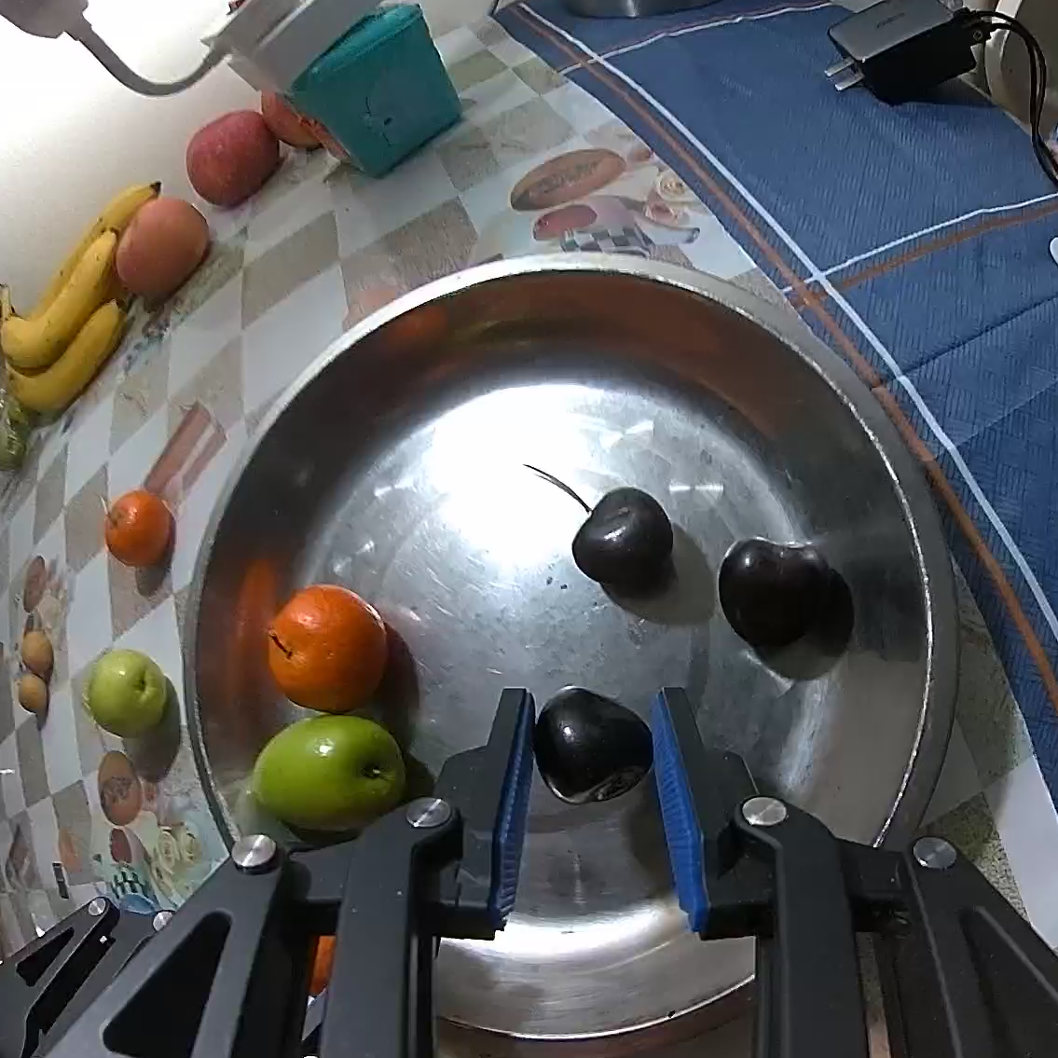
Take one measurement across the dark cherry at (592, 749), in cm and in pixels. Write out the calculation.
Physical span: about 2.6 cm
Edge pixels: (584, 687), (600, 802)
Apparent span = sqrt((600 - 584)^2 + (802 - 687)^2) = 116 px
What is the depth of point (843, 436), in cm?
13.5
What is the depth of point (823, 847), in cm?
6.7
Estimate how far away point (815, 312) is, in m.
0.173
